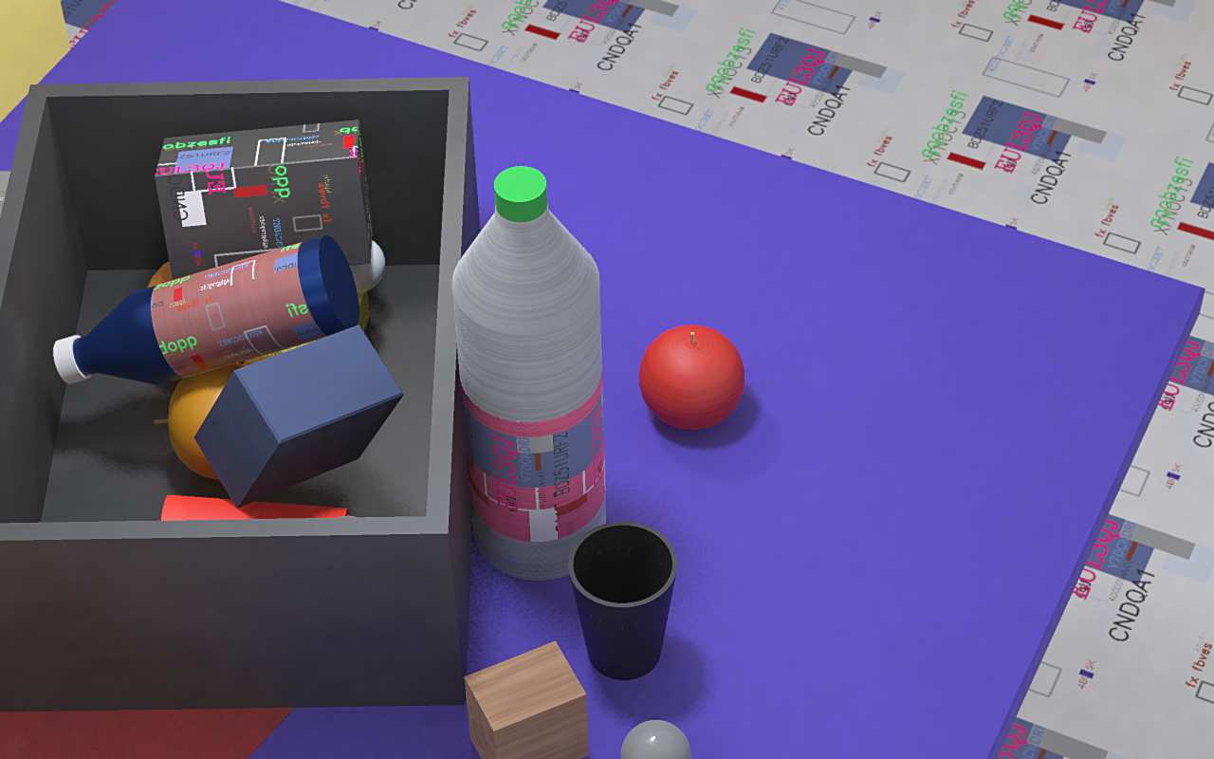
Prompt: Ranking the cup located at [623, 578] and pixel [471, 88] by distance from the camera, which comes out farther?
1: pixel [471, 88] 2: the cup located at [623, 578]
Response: 1

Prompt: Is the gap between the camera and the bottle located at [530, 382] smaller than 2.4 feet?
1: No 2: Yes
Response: 1

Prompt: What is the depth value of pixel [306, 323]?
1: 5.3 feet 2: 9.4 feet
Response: 1

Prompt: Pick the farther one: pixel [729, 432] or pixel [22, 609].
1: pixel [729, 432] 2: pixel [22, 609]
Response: 1

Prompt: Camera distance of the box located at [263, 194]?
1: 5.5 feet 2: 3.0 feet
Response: 1

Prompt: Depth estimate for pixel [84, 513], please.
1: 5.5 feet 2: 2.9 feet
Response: 1

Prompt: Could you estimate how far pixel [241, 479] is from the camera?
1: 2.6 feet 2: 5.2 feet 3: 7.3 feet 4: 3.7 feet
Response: 2

